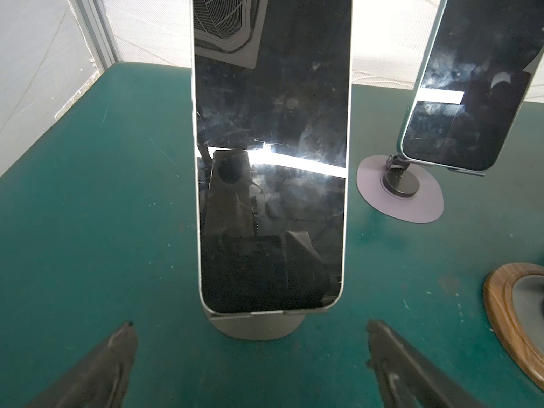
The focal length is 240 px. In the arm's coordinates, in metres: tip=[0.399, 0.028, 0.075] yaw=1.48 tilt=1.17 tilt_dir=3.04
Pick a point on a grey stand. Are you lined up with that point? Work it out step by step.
Grey stand: pixel (261, 326)
Where the gripper would land if lowered vertically: (246, 367)
Offset right in the picture ≈ 0.010 m
Offset up in the picture ≈ 0.022 m
Picture right, in the arm's axes = (cos(yaw), sin(yaw)) = (cos(1.48), sin(1.48)) = (0.091, 0.996)
Picture up, in the arm's axes = (-sin(yaw), cos(yaw)) = (-0.996, 0.091)
Move = offset right × picture right + offset up × picture up = 0.010 × (0.091, 0.996) + 0.022 × (-0.996, 0.091) = (-0.021, 0.012) m
Target = tip + move = (0.399, 0.028) + (-0.021, 0.012) = (0.378, 0.040) m
Distance to move = √((-0.021)² + 0.012²) = 0.024 m
Lined up (within 0.02 m)? 0.024 ≥ 0.02, so no
